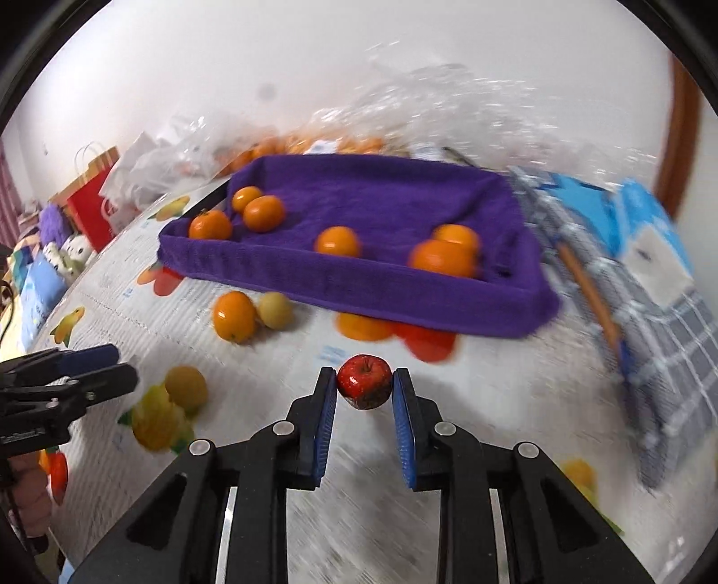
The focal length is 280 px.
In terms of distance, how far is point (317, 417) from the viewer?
0.080 meters

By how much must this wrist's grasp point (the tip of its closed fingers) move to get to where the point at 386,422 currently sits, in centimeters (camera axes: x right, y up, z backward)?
(1.1, -2.5, -0.6)

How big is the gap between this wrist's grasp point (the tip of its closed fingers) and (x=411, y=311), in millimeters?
59

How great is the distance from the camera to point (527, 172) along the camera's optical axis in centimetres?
23.4

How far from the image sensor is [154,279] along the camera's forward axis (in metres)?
0.225

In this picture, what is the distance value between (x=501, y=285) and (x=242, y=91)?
1.954 feet

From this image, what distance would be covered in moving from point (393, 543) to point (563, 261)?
23.3 cm

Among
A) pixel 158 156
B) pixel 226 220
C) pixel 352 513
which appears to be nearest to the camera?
pixel 352 513

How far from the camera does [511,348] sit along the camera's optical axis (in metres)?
0.160

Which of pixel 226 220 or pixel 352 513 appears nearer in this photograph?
pixel 352 513

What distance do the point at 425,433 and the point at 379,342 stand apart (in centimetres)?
10.0

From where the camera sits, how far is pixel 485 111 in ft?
1.037

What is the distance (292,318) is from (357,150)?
11.18 inches

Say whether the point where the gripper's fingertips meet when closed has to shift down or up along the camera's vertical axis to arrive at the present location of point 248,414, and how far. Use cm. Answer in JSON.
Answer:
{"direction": "down", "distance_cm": 2.5}

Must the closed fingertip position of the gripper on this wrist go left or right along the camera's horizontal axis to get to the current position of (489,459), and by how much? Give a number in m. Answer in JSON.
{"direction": "right", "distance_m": 0.034}

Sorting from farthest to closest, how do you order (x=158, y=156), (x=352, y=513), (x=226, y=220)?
(x=158, y=156) → (x=226, y=220) → (x=352, y=513)

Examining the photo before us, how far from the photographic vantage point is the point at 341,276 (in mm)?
171

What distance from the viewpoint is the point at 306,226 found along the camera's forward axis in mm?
253

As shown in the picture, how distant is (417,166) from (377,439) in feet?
0.948

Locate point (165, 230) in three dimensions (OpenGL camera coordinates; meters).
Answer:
(-0.202, 0.077, -0.221)

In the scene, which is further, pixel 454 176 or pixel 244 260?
pixel 454 176

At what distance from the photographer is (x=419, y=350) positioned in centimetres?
16.5

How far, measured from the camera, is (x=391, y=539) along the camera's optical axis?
92mm

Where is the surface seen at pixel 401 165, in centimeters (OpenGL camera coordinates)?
(4.5, 16.7, -29.7)

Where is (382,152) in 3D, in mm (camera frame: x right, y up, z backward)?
(26, 218, -351)

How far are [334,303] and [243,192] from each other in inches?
7.28

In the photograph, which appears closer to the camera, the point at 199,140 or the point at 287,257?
the point at 287,257
